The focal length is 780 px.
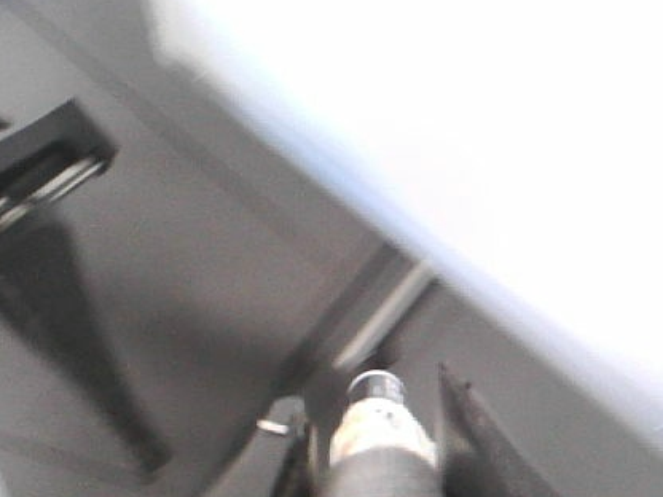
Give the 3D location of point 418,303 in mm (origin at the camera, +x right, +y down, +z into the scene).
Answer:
(141, 89, 1265)

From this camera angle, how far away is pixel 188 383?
115.1 centimetres

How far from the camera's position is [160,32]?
28.40 inches

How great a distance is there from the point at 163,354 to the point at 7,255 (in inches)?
34.36

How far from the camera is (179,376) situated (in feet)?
3.720

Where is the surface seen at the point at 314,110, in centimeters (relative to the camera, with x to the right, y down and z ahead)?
(-1.1, -9.5, 53.9)

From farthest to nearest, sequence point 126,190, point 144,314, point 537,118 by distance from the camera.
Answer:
point 144,314
point 126,190
point 537,118

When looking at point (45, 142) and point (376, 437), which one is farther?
point (45, 142)

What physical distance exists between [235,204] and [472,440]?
0.935 metres

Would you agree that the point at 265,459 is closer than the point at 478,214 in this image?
Yes

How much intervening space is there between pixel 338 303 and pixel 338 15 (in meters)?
0.824

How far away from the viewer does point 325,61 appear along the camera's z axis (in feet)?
1.619

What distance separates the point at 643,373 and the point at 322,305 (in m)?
0.872

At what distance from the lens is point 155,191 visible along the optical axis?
936 mm

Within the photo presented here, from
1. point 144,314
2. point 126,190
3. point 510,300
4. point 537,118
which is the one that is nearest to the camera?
point 537,118

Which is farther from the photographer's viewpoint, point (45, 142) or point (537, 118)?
point (537, 118)

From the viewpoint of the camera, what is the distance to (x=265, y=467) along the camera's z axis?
9.1 cm

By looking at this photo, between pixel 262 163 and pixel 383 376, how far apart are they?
2.937 ft

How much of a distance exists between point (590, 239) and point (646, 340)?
0.176 ft

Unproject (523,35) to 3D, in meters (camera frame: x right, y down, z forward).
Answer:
(0.083, -0.092, 0.337)

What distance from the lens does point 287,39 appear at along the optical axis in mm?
523

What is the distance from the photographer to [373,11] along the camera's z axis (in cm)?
42.5

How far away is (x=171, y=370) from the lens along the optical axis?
1.117m
